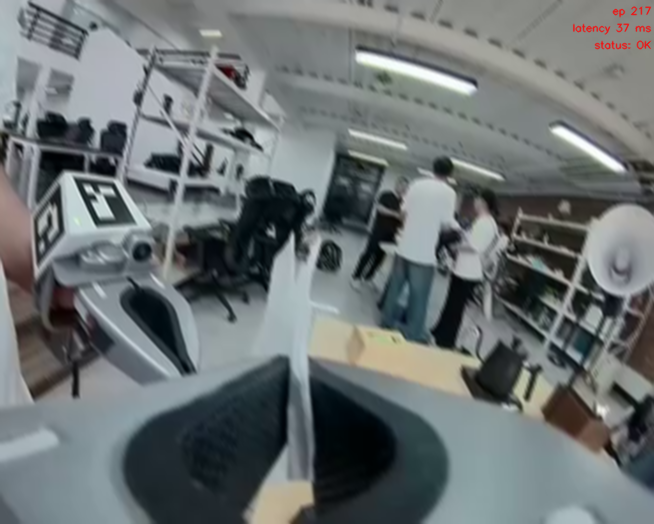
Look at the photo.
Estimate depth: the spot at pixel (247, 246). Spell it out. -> Seven feet.
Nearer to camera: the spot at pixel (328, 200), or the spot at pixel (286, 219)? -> The spot at pixel (286, 219).
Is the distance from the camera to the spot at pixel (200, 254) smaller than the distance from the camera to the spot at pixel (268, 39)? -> Yes.
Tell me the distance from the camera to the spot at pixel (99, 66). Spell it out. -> Eleven feet.
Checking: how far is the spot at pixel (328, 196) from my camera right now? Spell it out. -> Seventeen feet.
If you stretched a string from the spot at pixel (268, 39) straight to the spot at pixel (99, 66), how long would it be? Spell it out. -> Fifteen feet.
